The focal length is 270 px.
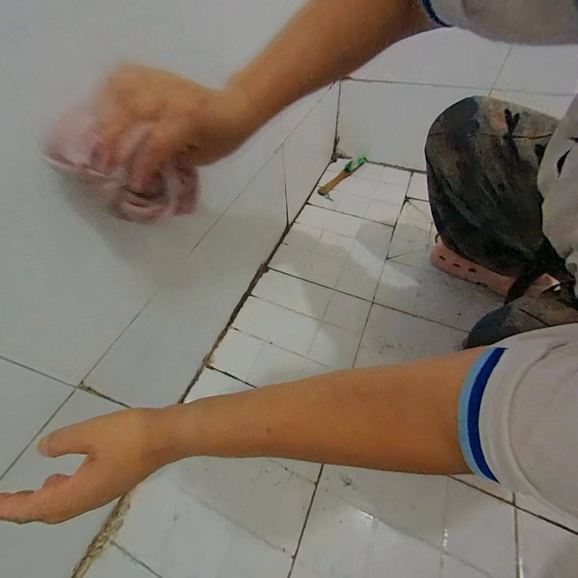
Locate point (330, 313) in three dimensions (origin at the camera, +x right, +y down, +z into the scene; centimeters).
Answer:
(10.1, 5.8, 65.5)

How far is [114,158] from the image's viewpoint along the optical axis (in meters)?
0.218

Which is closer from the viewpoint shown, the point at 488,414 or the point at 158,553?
the point at 488,414

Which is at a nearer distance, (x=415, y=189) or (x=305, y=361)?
(x=305, y=361)

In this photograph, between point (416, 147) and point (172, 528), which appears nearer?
point (172, 528)

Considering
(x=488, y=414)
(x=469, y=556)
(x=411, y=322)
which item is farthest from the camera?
(x=411, y=322)

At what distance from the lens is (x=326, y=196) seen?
0.905m

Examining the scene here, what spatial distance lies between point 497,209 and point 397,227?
37.3 centimetres

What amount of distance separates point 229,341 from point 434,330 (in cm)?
46.8

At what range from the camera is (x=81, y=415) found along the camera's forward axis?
485mm

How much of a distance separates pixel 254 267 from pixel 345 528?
1.797 feet

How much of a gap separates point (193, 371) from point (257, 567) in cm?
33.4

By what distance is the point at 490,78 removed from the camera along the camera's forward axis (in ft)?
2.473

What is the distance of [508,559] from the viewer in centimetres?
40.2

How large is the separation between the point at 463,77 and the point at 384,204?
15.97 inches

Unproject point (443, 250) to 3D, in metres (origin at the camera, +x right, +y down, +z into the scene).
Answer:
(0.406, -0.103, 0.705)

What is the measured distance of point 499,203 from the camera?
1.467 feet

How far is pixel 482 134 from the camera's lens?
0.412 metres

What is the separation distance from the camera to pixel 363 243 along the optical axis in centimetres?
79.0

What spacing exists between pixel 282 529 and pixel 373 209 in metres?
0.836

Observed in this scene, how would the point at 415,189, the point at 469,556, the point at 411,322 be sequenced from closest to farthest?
the point at 469,556 → the point at 411,322 → the point at 415,189

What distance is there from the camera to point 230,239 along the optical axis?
0.634 metres

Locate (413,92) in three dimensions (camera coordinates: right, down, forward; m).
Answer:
(0.387, -0.612, 0.825)
